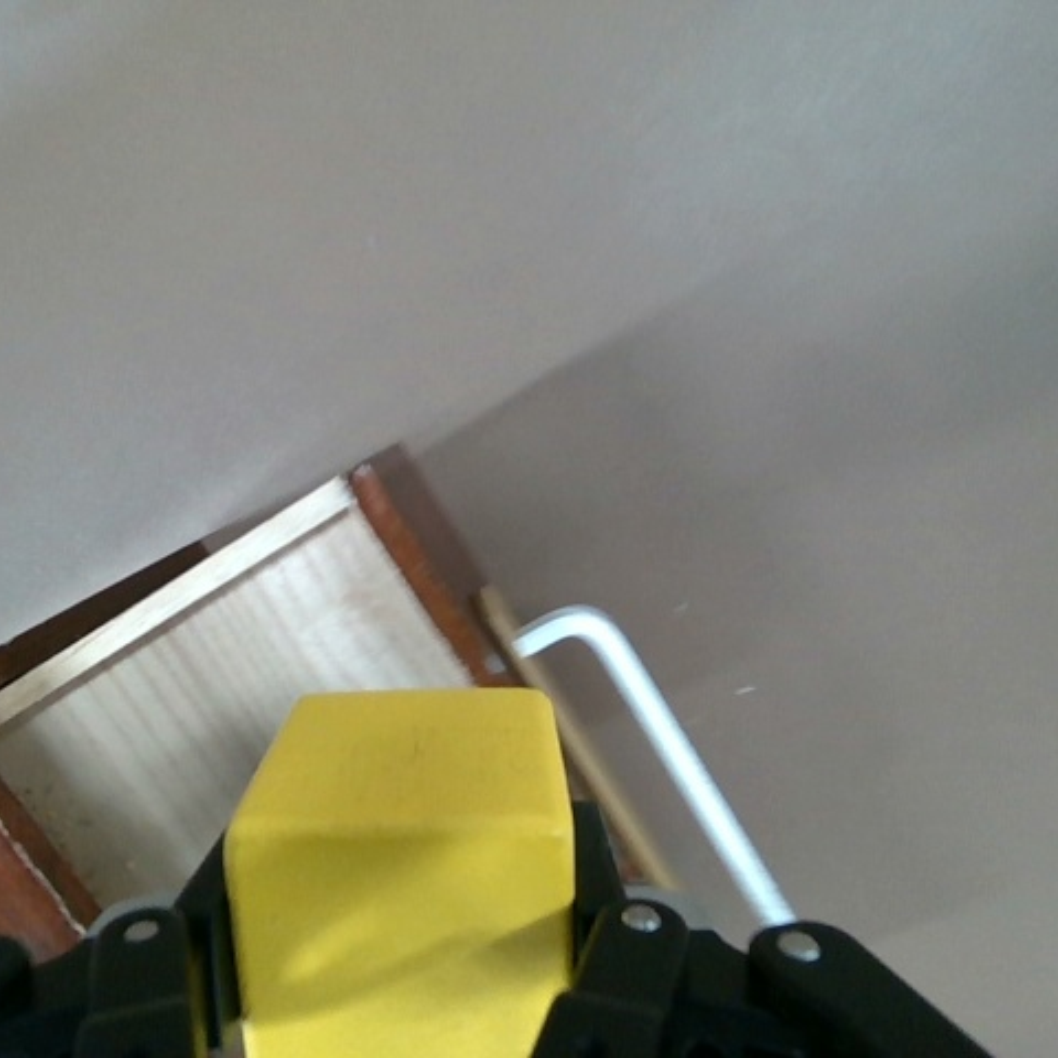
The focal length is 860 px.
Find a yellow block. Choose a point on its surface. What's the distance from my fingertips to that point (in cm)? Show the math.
Where the fingertips would meet: at (416, 842), depth ~ 16.4 cm
Yellow block: at (402, 858), depth ~ 11.9 cm
Forward = object depth - fingertip depth = 11.9 - 16.4 = -4.5 cm
Right of the fingertips ~ 0.1 cm
Down from the fingertips ~ -1.4 cm
Distance = sqrt(forward**2 + right**2 + down**2) = sqrt((-4.5)**2 + 0.1**2 + (-1.4)**2) = 4.7 cm
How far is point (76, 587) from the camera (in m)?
0.48
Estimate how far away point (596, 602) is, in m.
0.44
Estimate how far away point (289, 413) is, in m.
0.44
